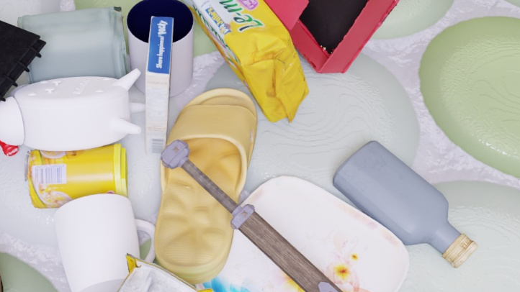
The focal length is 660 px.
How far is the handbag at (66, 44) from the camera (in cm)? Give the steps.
Edge pixels: (17, 26), (123, 26)
Actual size: about 12.8 cm
Size in the image = 123 - 17 = 106 px
Depth = focal length * actual size / size in the image = 660 * 12.8 / 106 = 79.7 cm
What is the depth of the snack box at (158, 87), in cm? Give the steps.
Edge pixels: (161, 16), (153, 155)
Actual size: about 15.6 cm
Size in the image = sqrt((161 - 153)^2 + (155 - 16)^2) = 139 px
Depth = focal length * actual size / size in the image = 660 * 15.6 / 139 = 74.1 cm
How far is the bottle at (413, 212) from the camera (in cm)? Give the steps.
Edge pixels: (348, 158), (470, 255)
Actual size: about 17.1 cm
Size in the image = sqrt((470 - 348)^2 + (255 - 158)^2) = 156 px
Depth = focal length * actual size / size in the image = 660 * 17.1 / 156 = 72.3 cm
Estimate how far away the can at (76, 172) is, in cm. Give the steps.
Edge pixels: (26, 180), (127, 172)
Actual size: about 11.0 cm
Size in the image = sqrt((127 - 26)^2 + (180 - 172)^2) = 101 px
Depth = focal length * actual size / size in the image = 660 * 11.0 / 101 = 71.9 cm
